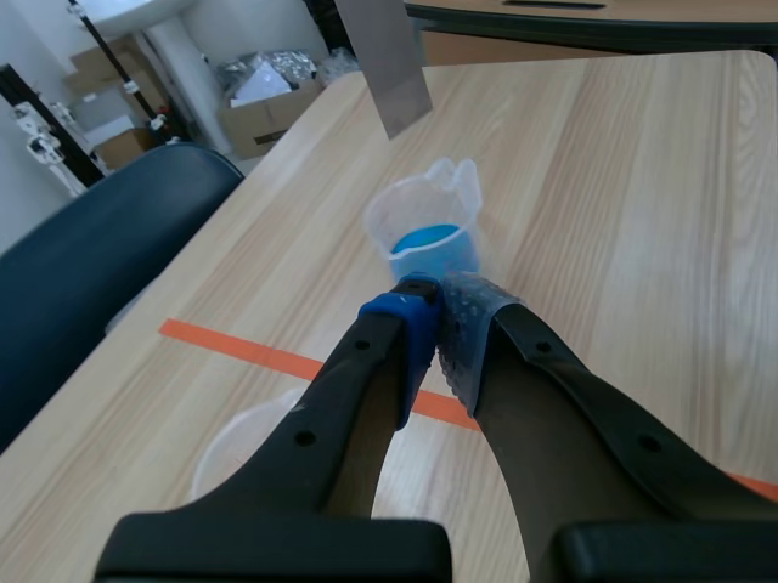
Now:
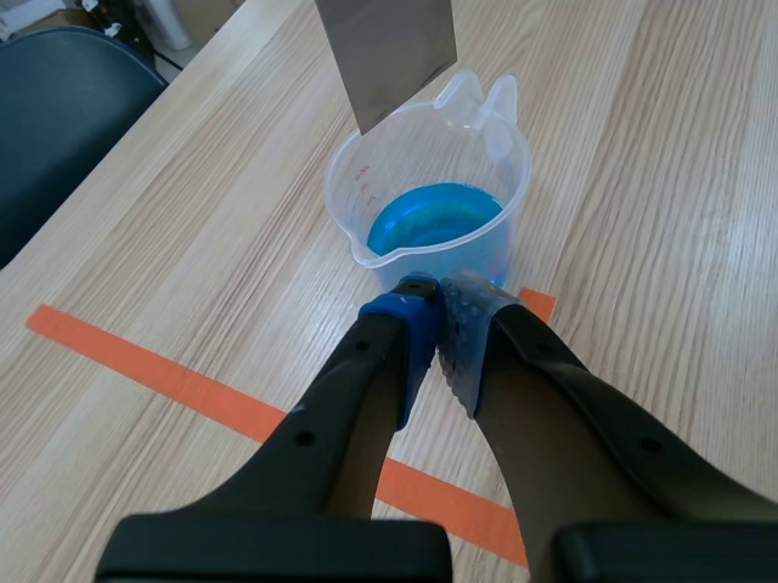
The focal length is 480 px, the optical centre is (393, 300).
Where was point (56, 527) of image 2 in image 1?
[192, 444]
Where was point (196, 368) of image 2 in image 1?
[279, 347]
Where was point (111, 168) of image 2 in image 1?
[209, 232]
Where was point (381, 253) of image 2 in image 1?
[397, 266]
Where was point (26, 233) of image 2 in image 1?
[140, 283]
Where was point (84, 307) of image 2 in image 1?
[198, 318]
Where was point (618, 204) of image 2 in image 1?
[548, 234]
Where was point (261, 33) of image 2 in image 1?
[310, 141]
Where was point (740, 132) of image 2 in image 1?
[625, 188]
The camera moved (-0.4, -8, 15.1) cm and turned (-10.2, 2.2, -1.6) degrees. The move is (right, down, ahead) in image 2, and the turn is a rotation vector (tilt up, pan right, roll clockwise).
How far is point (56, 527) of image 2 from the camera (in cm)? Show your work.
Match in image 1: (192, 444)
Lens distortion: small
Without the rotation = (192, 444) rotated by (10.2, -2.2, 1.6) degrees = (175, 351)
Shift in y = 351 - 527 = -176 px
Pixels from centre = 351 - 300 = 51 px
Depth = (focal length × move down - pixels from centre × move ahead) / shift = (480 × (-8) - 51 × 15.1) / (-176) = (-3840 - 770.1) / (-176) = -4610.1 / (-176) = 26.2 cm
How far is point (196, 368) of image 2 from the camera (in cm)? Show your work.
Match in image 1: (279, 347)
Lens distortion: small
Without the rotation = (279, 347) rotated by (10.2, -2.2, 1.6) degrees = (259, 258)
Shift in y = 258 - 368 = -110 px
Pixels from centre = 258 - 300 = -42 px
Depth = (focal length × move down - pixels from centre × move ahead) / shift = (480 × (-8) - (-42) × 15.1) / (-110) = (-3840 - (-634.2)) / (-110) = -3205.8 / (-110) = 29.1 cm
